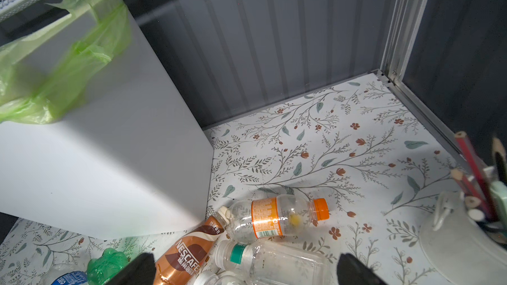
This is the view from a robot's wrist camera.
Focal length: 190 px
Compared with the fingertips, the bin at pixel (103,166) sits off to the side by 15 centimetres to the left.
